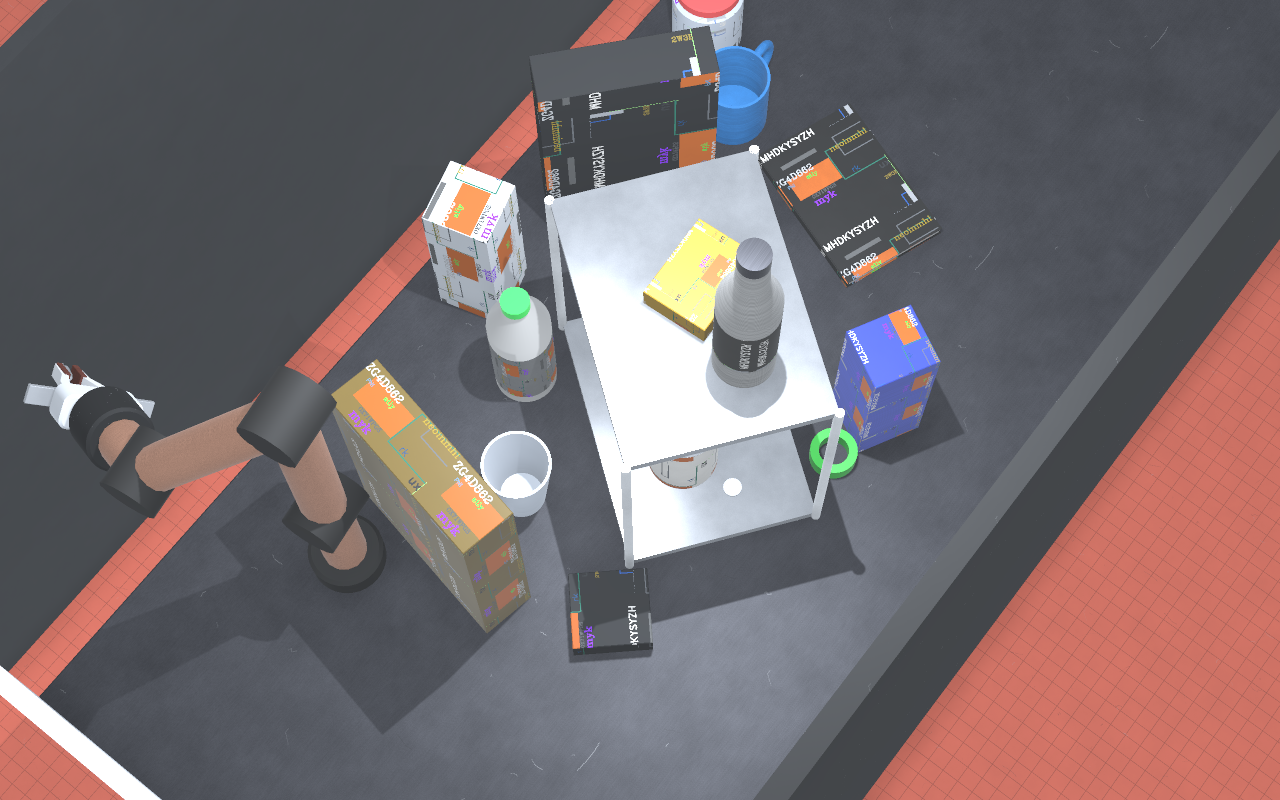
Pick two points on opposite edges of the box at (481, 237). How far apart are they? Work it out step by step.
Physical size: about 10.1 cm
Endpoints: (428, 245), (521, 231)
Size in the image = sqrt((521 - 428)^2 + (245 - 231)^2) = 94 px
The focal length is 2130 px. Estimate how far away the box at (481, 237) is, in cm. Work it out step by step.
Depth = focal length * physical size / size in the image = 2130 * 10.1 / 94 = 228.9 cm
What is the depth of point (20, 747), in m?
2.974
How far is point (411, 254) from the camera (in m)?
3.234
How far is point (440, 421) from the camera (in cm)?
227.8
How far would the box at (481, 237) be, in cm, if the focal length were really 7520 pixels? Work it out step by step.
Depth = focal length * physical size / size in the image = 7520 * 10.1 / 94 = 808.0 cm
